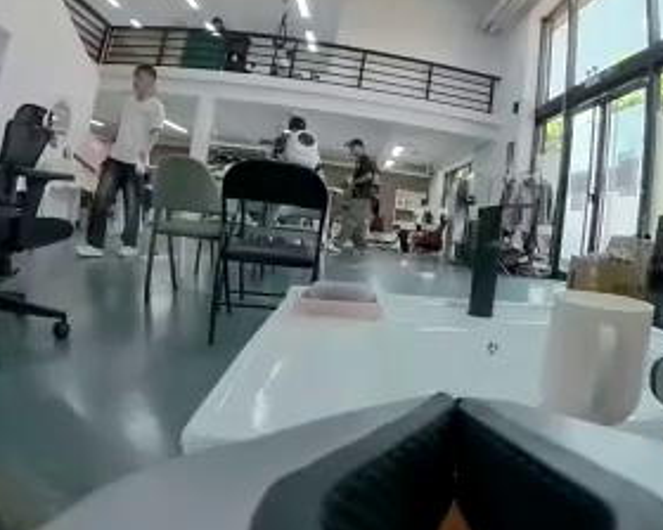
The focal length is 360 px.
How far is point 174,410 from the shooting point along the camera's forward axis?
1.043 metres

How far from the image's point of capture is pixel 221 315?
192.1 centimetres

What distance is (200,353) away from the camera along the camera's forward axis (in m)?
1.442

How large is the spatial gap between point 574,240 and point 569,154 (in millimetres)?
1170

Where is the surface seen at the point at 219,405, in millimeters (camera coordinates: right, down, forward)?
(-78, 94, 246)

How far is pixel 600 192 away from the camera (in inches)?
123.30

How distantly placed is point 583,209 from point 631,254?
1.604 m

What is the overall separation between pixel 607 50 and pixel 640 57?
0.799 meters

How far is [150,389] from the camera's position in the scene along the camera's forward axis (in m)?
1.135

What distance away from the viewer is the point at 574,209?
3649 millimetres

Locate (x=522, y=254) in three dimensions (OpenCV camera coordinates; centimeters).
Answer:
(242.3, -11.0, 414.9)

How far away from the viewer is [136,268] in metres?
2.881

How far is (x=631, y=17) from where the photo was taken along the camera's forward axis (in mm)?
2443

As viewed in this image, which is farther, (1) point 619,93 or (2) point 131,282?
(1) point 619,93

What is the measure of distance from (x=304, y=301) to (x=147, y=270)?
5.884 ft

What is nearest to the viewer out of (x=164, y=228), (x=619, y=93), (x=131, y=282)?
(x=164, y=228)

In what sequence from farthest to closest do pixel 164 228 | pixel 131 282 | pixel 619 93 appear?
pixel 619 93 > pixel 131 282 > pixel 164 228

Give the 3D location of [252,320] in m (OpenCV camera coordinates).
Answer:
(-0.402, 0.279, 1.880)

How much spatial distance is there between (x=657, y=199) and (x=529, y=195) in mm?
1799

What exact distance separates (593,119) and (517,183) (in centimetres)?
129.1

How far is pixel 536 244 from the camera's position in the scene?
159.80 inches
